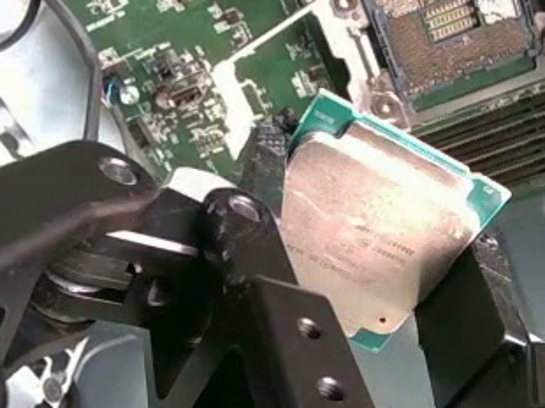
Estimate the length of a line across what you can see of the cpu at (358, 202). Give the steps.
Actual size ~ 4.2 cm
Opposite edges: (291, 145), (443, 276)
Apparent size = sqrt((443 - 291)**2 + (276 - 145)**2) = 201 px
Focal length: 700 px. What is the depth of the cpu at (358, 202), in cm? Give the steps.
Distance = focal length * actual size / apparent size = 700 * 4.2 / 201 = 14.6 cm
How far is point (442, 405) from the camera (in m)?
0.133
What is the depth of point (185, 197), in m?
0.124
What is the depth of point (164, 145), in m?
0.308
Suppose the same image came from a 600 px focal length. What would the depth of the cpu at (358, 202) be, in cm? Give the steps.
Distance = focal length * actual size / apparent size = 600 * 4.2 / 201 = 12.5 cm
